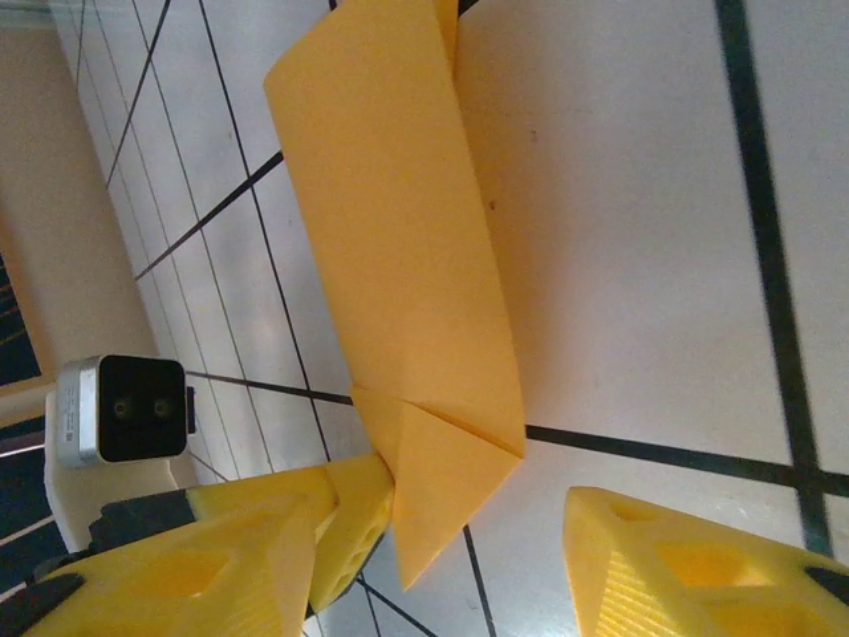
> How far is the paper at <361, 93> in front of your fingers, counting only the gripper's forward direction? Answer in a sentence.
Moving straight along its axis, the tool tip reaches the level of the paper at <361, 93> after 84mm.
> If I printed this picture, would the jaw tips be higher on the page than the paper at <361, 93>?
No.
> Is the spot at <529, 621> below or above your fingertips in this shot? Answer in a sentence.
The spot at <529, 621> appears below the fingertips in the shot.
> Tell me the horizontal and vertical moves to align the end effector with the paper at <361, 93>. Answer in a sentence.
Getting the TCP in line with the paper at <361, 93> takes 19mm to the left and 65mm up.
